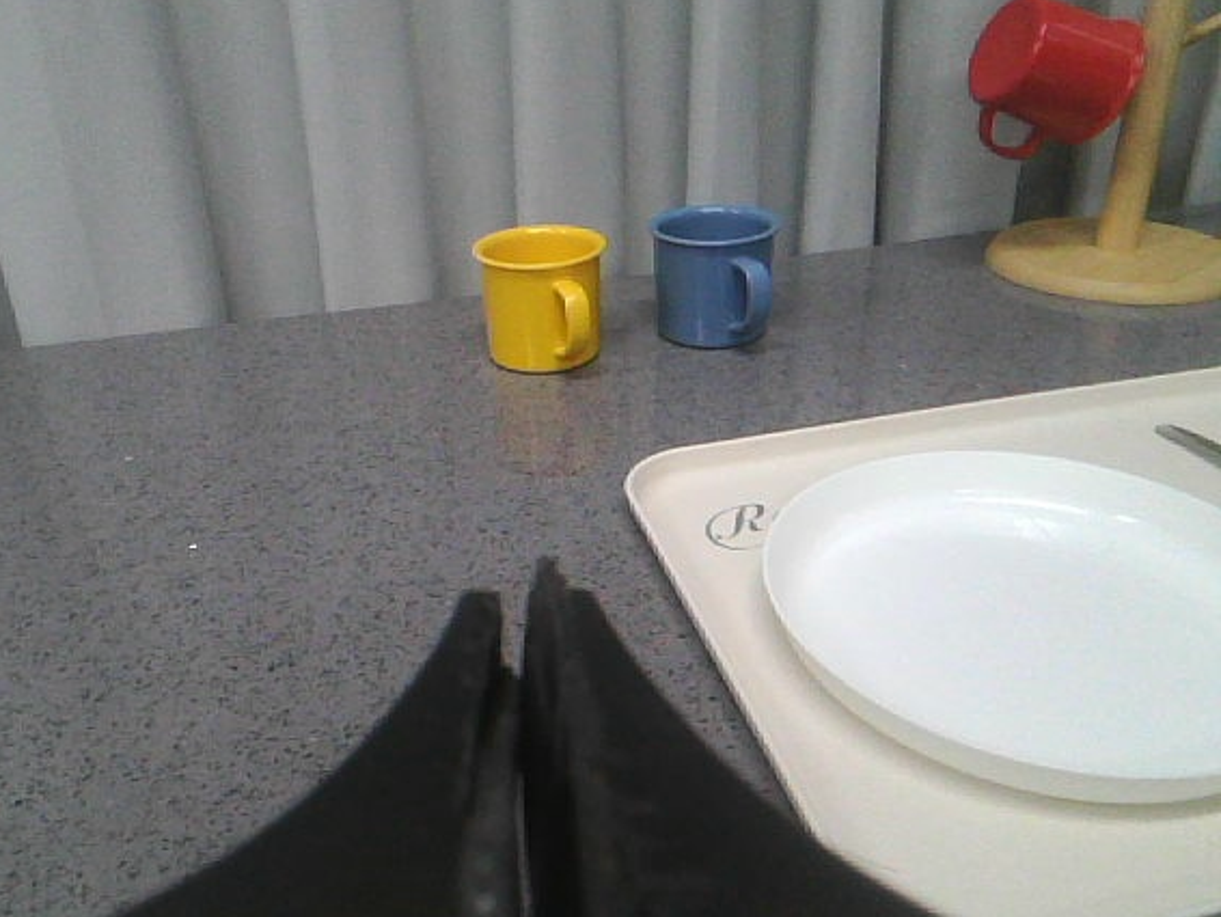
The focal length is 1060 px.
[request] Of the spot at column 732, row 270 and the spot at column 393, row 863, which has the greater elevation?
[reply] the spot at column 393, row 863
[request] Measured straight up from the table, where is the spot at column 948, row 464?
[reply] 2.0 centimeters
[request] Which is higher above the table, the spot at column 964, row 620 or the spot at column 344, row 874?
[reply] the spot at column 344, row 874
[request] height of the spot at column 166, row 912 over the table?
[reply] 19.9 centimeters
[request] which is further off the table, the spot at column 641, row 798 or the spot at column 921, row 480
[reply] the spot at column 641, row 798
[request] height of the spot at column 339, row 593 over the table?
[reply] 0.0 centimeters
